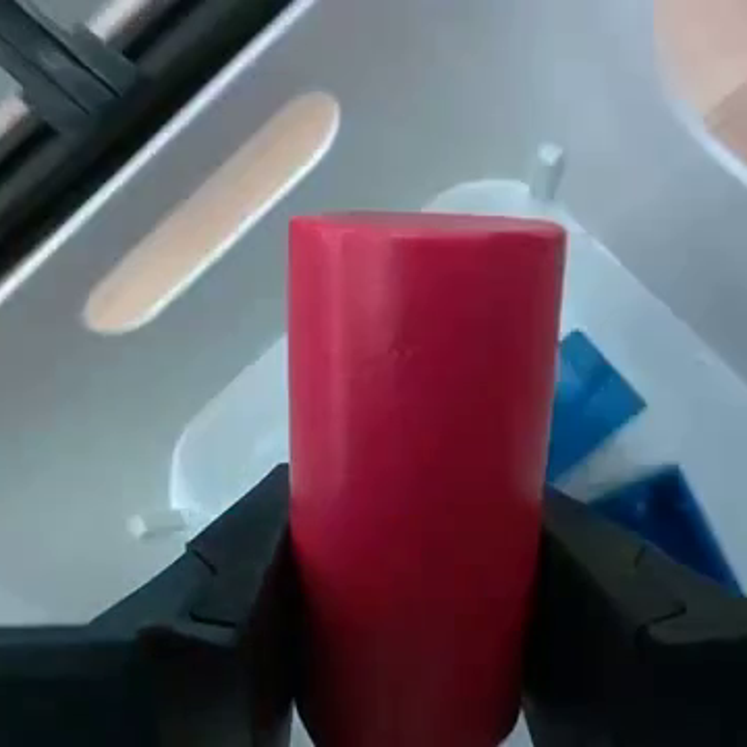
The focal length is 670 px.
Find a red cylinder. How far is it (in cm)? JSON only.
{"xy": [426, 291], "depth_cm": 6.4}
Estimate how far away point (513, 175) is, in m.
0.160
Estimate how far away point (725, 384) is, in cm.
15.0
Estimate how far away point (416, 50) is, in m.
0.108
